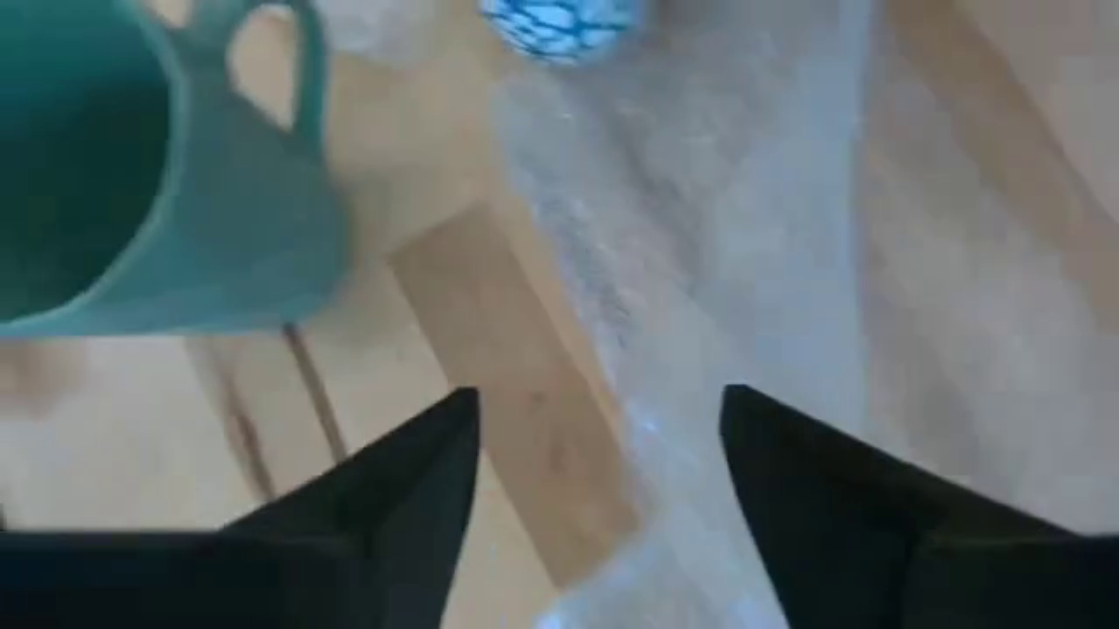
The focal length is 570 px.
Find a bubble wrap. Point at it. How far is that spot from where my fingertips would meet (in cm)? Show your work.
Where the fingertips would meet: at (614, 413), depth ~ 10.9 cm
Bubble wrap: at (798, 255), depth ~ 19.9 cm
Forward = object depth - fingertip depth = 19.9 - 10.9 = 9.0 cm
Right of the fingertips ~ 7.3 cm
Down from the fingertips ~ -4.0 cm
Distance = sqrt(forward**2 + right**2 + down**2) = sqrt(9.0**2 + 7.3**2 + (-4.0)**2) = 12.3 cm
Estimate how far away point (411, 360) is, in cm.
21.3
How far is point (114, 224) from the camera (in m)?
0.173
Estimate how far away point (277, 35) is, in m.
0.236
